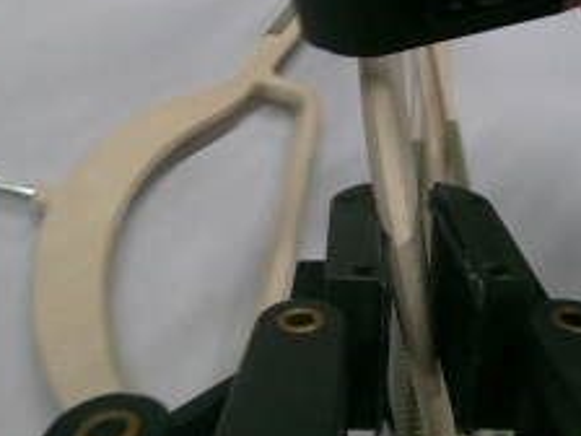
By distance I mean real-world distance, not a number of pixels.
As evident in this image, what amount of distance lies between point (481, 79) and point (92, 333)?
0.718 ft

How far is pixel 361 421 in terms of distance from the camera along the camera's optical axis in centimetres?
8.1

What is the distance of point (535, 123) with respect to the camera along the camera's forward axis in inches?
10.72

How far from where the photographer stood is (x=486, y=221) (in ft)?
0.294

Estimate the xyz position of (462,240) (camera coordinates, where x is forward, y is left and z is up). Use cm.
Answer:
(8.5, -2.7, -0.3)

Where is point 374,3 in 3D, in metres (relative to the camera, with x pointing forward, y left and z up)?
(0.066, -0.010, 0.026)

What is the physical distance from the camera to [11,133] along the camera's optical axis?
186 mm

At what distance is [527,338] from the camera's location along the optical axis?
0.070 m

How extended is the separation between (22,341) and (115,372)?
0.025m

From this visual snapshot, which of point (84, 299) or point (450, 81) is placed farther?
point (450, 81)

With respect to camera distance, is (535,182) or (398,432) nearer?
(398,432)

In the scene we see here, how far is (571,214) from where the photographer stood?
24.3cm

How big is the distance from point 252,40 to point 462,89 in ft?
0.347

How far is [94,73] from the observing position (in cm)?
20.9

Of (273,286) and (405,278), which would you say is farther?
(273,286)

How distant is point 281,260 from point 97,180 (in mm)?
63

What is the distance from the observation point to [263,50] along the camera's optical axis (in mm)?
234

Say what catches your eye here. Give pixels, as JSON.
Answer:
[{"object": "top hanger", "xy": [395, 149]}]
